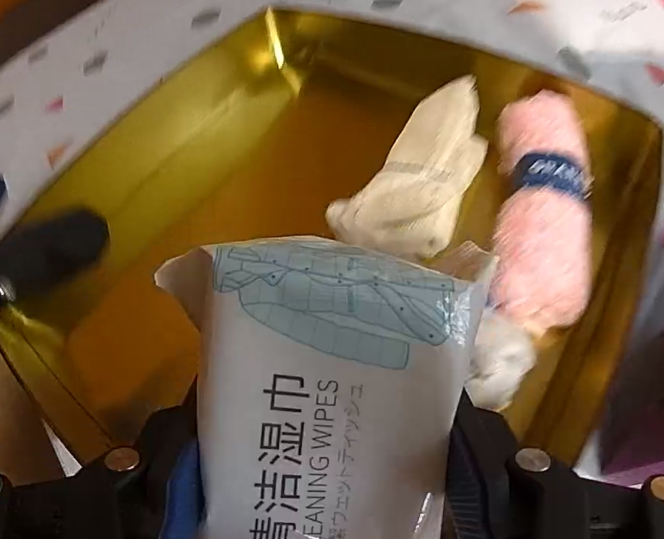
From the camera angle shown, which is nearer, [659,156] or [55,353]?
[659,156]

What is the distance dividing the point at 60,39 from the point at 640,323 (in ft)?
2.095

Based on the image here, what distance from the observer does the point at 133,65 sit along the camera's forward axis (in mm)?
389

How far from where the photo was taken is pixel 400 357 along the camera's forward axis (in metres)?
0.091

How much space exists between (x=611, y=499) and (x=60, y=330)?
0.901ft

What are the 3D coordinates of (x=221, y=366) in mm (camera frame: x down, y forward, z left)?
(19, 88, 21)

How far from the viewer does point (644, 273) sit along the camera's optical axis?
0.158 m

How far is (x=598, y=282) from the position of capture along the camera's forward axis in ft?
0.696

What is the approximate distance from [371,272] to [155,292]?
0.187 m

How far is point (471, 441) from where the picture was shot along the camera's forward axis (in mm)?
86

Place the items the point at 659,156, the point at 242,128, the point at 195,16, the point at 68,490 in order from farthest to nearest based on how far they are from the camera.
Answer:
the point at 195,16 → the point at 242,128 → the point at 659,156 → the point at 68,490

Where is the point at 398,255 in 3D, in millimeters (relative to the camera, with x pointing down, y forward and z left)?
(-6, 204, -29)

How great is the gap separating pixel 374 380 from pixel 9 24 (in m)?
0.831

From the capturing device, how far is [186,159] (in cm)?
30.0

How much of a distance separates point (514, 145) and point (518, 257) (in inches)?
2.81

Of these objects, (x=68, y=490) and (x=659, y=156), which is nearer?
(x=68, y=490)

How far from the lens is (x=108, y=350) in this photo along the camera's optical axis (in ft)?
0.765

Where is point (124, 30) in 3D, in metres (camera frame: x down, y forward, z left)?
(-0.261, 0.437, 0.230)

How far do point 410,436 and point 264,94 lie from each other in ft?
0.957

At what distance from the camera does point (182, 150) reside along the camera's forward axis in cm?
30.6

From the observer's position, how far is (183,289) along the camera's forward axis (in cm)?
10.7

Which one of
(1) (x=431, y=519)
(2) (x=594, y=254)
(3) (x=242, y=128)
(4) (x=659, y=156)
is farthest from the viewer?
(3) (x=242, y=128)

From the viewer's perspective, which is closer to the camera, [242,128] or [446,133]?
[446,133]
